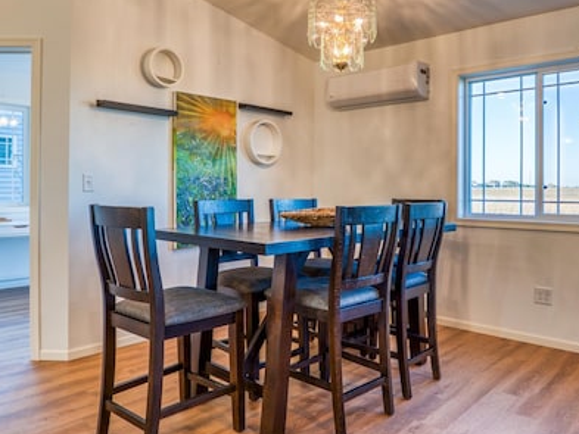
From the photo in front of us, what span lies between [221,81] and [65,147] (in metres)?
1.38

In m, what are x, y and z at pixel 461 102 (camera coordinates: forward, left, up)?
(3.82, -1.36, 0.91)

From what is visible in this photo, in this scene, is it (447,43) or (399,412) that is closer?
(399,412)

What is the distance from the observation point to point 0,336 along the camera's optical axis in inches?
145

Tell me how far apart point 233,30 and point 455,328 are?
2.98m

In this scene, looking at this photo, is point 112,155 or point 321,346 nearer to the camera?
point 321,346

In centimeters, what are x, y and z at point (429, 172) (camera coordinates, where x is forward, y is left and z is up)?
(398, -114, 36)

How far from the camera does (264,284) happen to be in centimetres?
257

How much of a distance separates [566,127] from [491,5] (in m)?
1.00

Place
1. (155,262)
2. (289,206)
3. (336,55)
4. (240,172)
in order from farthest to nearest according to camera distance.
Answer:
(240,172) → (289,206) → (336,55) → (155,262)

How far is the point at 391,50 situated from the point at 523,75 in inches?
44.5

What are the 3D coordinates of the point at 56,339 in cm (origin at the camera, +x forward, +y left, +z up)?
(318, 144, -75)

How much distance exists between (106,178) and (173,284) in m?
0.95

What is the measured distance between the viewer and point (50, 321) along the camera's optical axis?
3.18 metres

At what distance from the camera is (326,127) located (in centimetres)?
470

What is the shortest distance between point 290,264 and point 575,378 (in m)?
1.92

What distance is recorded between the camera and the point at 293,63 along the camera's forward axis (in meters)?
4.58

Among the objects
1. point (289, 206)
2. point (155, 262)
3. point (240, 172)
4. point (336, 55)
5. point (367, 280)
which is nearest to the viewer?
point (155, 262)

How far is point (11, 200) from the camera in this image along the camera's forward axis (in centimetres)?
547

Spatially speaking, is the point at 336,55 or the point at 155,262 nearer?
the point at 155,262

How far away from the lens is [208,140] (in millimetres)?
3889

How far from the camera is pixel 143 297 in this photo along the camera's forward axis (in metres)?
1.92

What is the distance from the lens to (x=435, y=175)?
3947 millimetres
